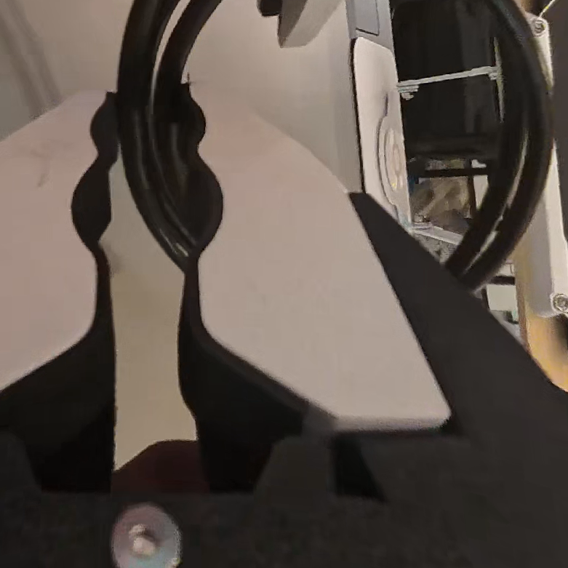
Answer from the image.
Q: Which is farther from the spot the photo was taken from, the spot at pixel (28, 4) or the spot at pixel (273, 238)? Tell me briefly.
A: Probably the spot at pixel (28, 4).
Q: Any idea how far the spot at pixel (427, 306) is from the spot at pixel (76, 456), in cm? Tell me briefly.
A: Roughly 14.2 centimeters in a straight line.
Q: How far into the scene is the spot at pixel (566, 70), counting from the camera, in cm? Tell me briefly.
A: Looks like 43.8 centimeters.
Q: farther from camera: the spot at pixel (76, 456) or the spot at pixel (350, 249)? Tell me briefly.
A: That would be the spot at pixel (76, 456).
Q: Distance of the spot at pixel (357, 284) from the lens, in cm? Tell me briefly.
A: Close to 8.5 centimeters.
